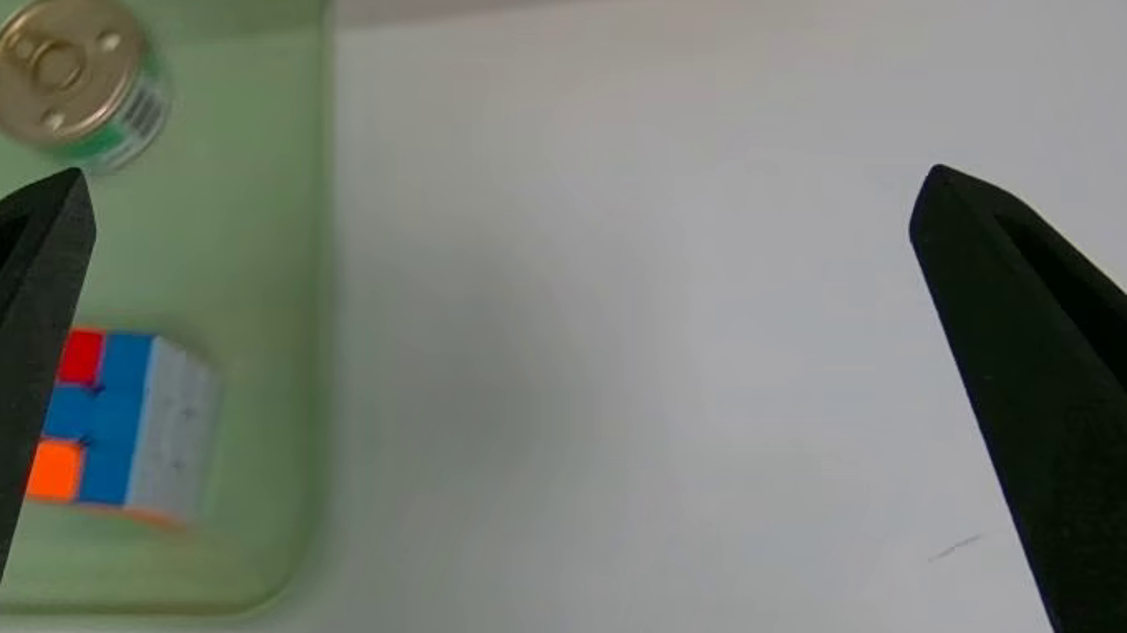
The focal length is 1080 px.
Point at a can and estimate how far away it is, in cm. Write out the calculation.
Location: (77, 90)
Edges: (45, 150), (116, 1)
Apparent span = √((116 - 45)² + (150 - 1)²) = 165 px
Physical span ≈ 6.4 cm
Depth = focal length · physical span / apparent span = 1080 · 6.4 / 165 = 41.9 cm
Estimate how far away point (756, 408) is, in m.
0.350
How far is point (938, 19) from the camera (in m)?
0.378
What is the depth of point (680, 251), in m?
0.371
